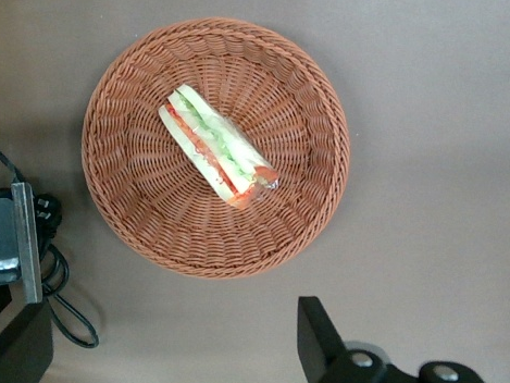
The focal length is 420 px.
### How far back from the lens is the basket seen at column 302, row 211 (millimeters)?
About 495mm from the camera.

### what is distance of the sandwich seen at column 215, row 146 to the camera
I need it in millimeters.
Its depth is about 410mm.

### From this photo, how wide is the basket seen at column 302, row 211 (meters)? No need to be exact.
Looks like 0.29m.

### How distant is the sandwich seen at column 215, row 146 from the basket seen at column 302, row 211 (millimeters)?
Roughly 149mm.

